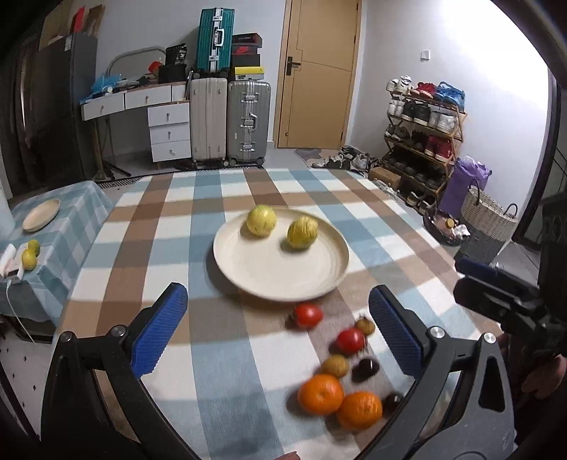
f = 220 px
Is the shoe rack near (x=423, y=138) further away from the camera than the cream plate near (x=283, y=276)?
yes

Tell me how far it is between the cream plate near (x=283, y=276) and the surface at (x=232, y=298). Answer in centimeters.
About 8.8 centimeters, straight-line.

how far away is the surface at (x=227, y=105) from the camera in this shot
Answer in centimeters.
169.3 centimeters from the camera.

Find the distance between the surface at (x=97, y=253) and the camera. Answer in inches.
12.5 inches, roughly.

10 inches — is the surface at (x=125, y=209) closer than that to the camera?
no

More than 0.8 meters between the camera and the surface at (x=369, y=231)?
no

